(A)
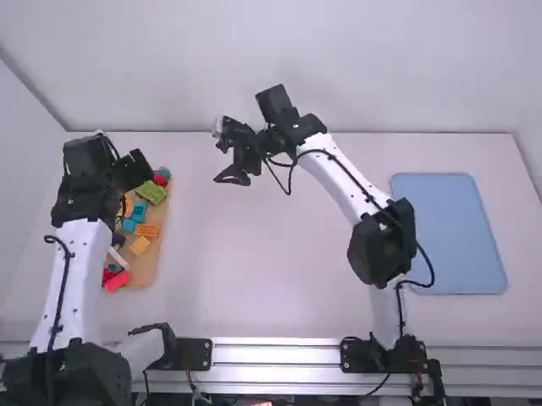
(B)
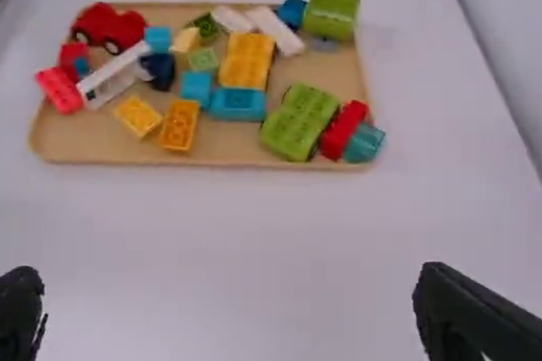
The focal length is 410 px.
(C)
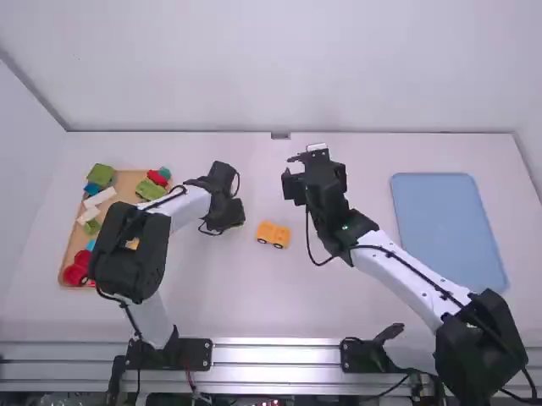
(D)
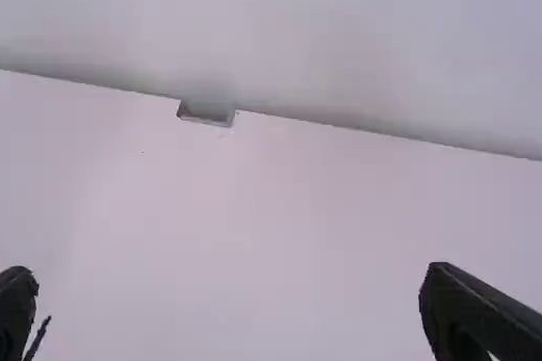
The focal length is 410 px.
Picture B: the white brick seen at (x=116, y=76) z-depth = 47.2 centimeters
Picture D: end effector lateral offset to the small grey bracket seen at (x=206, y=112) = 2.9 centimeters to the left
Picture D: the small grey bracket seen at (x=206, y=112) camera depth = 49.5 centimeters
